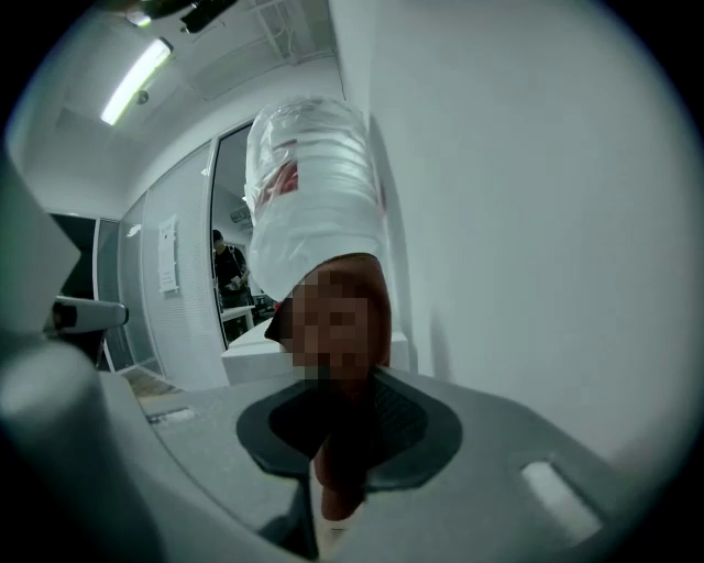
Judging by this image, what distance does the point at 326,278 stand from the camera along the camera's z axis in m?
0.107

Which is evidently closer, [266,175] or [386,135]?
[386,135]

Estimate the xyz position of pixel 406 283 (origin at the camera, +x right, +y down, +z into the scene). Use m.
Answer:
(0.070, 0.001, 0.218)

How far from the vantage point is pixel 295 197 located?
21.3 centimetres

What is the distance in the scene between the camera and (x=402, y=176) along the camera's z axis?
0.166 meters

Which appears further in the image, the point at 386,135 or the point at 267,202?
the point at 267,202

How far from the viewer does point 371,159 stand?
0.850 ft

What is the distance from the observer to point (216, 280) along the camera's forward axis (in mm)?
1073

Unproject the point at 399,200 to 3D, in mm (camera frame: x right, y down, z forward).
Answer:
(57, -103, 193)

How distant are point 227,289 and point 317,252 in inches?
77.46

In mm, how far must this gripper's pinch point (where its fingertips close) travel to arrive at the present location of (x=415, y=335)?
126

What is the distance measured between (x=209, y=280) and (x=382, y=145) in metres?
1.401

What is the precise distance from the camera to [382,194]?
26.6cm

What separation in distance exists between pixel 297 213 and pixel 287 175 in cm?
6.5

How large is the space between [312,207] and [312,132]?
0.138m

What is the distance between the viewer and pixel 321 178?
0.217 metres

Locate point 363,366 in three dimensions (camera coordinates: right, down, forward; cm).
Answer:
(0.6, 5.1, 9.5)

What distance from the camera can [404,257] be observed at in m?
0.216

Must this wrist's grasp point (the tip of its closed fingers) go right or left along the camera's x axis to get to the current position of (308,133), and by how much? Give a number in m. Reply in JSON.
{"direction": "left", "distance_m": 0.067}

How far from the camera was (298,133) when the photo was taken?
0.209 meters

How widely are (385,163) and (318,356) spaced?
0.267m

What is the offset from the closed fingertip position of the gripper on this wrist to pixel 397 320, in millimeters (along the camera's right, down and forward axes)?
(75, 7, 147)

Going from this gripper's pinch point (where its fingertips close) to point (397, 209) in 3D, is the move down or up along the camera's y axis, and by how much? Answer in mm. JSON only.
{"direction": "up", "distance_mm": 152}

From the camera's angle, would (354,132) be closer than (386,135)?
No

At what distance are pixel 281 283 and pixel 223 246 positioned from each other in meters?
1.953
